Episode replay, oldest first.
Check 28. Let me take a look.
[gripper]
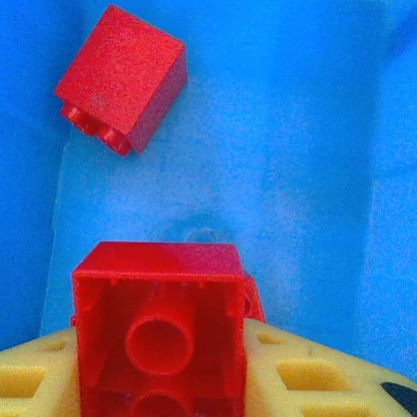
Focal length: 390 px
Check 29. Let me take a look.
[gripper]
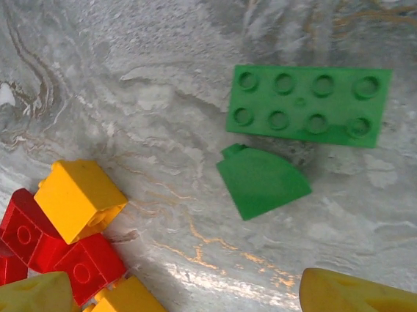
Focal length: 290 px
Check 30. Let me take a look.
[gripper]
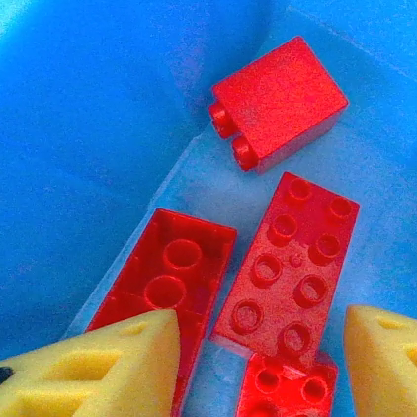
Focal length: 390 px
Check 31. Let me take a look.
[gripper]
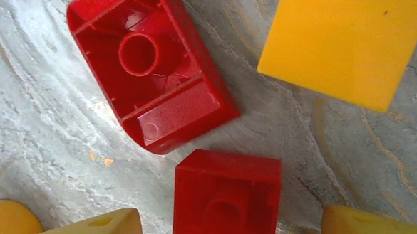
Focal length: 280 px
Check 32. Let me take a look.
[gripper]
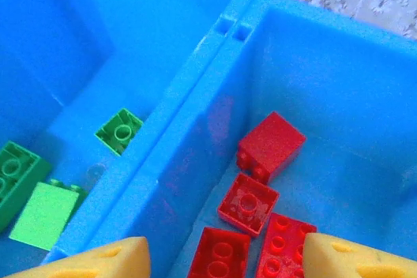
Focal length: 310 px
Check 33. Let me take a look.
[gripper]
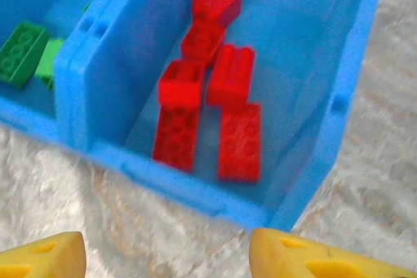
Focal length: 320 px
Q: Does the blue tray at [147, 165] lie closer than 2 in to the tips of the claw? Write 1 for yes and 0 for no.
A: 0
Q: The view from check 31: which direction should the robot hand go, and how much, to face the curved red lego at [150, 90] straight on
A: 1.1 in to the left; 1.6 in up
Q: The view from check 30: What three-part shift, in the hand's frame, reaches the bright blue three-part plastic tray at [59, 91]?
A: 1.6 in to the left; 2.2 in up; 0.3 in forward
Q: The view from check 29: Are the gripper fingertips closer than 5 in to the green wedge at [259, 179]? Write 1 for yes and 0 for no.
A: 1
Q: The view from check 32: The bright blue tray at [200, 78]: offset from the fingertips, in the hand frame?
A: 0.5 in to the left; 1.3 in up; 3.0 in forward
